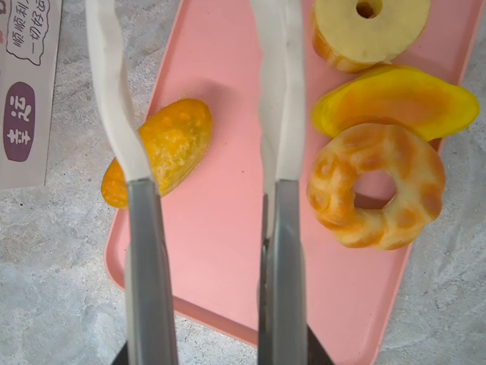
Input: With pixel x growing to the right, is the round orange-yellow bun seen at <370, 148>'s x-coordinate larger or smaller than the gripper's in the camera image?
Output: larger
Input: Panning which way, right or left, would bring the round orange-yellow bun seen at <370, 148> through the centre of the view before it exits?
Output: right
